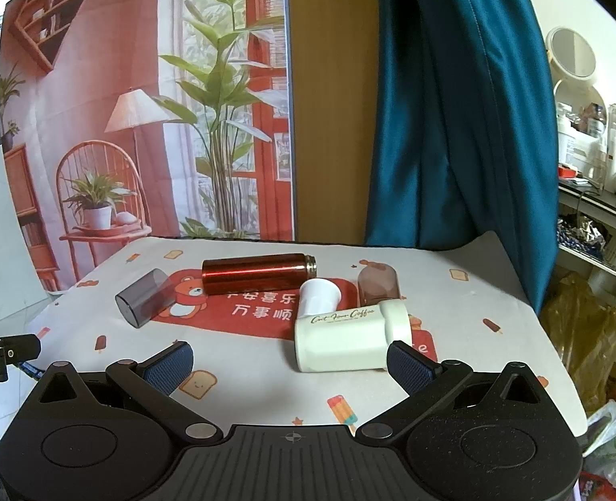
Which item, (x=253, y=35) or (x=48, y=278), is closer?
(x=253, y=35)

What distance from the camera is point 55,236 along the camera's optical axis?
3.010 ft

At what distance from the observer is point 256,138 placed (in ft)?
2.73

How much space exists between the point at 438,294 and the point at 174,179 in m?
0.82

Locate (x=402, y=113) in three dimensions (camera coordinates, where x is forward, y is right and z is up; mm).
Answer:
(540, 194, 278)

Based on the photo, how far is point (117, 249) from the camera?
3.151ft

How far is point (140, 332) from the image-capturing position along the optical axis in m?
0.42

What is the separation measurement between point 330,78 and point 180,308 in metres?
0.62

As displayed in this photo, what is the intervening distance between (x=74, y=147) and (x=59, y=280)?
62.6 cm

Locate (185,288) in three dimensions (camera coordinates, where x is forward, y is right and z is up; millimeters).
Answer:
(543, -237, -71)

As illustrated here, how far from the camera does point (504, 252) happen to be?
1.814 feet

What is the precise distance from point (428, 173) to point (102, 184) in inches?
39.59

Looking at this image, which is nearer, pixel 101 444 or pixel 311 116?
pixel 101 444

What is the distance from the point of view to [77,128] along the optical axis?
2.450 feet

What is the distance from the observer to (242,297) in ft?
1.70

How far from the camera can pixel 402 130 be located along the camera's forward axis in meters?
0.56

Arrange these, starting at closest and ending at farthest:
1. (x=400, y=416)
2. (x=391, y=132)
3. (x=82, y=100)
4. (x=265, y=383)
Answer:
1. (x=400, y=416)
2. (x=265, y=383)
3. (x=391, y=132)
4. (x=82, y=100)

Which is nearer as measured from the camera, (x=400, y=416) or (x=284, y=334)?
(x=400, y=416)

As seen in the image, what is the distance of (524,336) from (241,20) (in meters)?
1.01

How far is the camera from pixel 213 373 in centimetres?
35.9

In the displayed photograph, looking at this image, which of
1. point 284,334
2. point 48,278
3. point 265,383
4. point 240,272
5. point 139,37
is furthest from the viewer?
point 48,278

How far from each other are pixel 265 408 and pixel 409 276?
0.39 m

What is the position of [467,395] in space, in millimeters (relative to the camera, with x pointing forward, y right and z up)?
(76, 51, -44)
